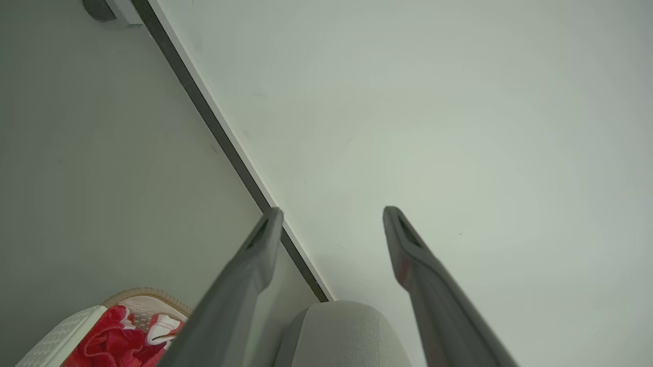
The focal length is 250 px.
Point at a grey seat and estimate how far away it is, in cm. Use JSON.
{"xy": [341, 335], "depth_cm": 64.5}
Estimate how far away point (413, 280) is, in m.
0.082
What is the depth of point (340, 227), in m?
0.839
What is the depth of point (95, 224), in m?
0.417
